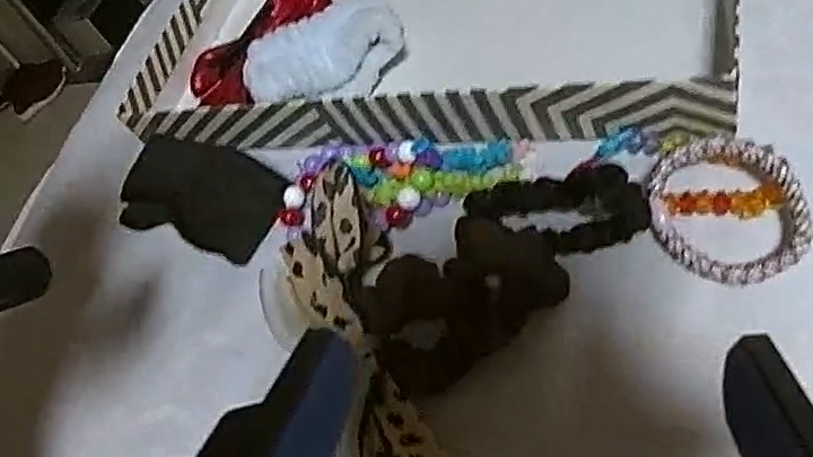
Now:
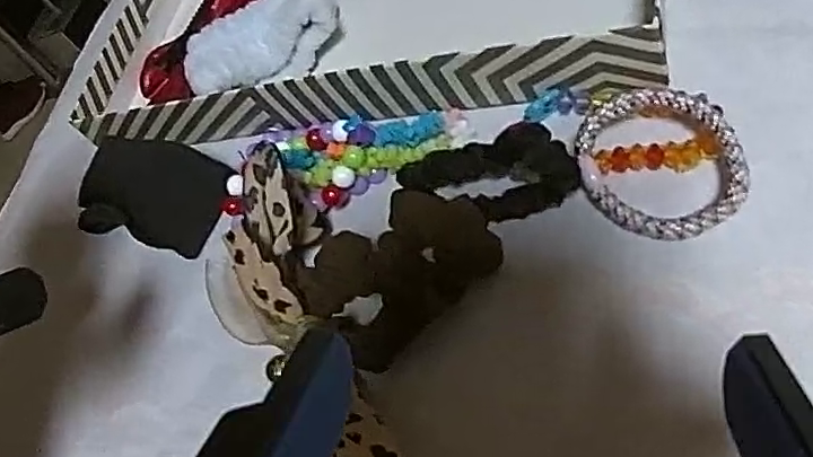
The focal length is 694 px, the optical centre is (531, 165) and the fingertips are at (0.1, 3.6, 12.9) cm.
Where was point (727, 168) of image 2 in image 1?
[791, 219]
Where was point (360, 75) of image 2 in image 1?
[434, 99]
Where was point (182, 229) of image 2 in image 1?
[232, 235]
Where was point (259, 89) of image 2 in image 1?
[324, 103]
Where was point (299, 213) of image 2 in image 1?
[365, 231]
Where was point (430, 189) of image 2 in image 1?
[497, 217]
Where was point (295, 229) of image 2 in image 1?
[361, 247]
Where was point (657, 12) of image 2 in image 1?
[735, 63]
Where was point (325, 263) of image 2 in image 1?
[387, 283]
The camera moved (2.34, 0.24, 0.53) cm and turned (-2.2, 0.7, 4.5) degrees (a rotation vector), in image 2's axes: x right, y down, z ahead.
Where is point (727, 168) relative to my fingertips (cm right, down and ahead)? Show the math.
Same point in image 1: (791, 219)
Lens distortion: too large to triangulate
Depth ~ 24.0 cm
Right of the camera ~ 7.0 cm
Down from the camera ~ 0.1 cm
From the fingertips = (right, down, depth) - fingertips = (7.0, 0.1, 24.0) - (0.1, 3.6, 12.9) = (6.9, -3.5, 11.1) cm
If I closed now, would that point be between the fingertips? no
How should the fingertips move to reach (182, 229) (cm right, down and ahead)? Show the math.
Same point in image 1: (232, 235)
Lens distortion: too large to triangulate
Depth ~ 28.5 cm
Right of the camera ~ -15.8 cm
Down from the camera ~ 2.9 cm
From the fingertips = (right, down, depth) - fingertips = (-15.8, 2.9, 28.5) - (0.1, 3.6, 12.9) = (-15.9, -0.7, 15.6) cm
If I closed now, would that point be between the fingertips? no
